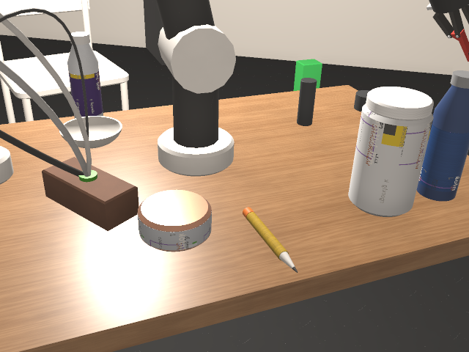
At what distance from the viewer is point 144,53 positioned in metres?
3.916

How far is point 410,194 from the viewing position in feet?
2.104

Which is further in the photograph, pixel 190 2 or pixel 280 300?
pixel 190 2

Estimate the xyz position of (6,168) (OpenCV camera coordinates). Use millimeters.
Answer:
(-305, -10, 695)

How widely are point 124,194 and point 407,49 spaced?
3.474 meters

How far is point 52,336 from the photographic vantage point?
46.7 centimetres

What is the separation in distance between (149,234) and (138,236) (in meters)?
0.036

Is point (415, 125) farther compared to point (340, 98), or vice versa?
point (340, 98)

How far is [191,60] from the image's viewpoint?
653mm

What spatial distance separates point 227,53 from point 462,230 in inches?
14.38

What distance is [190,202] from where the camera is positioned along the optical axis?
0.607m

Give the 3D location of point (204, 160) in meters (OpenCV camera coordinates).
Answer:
(-0.042, -0.021, 0.717)

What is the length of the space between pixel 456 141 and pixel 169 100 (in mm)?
2558

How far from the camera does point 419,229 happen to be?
2.077 ft

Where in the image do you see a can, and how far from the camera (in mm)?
(174, 220), 573 mm

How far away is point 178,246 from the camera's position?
572 mm

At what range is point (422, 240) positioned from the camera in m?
0.615

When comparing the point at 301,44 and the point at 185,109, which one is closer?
the point at 185,109
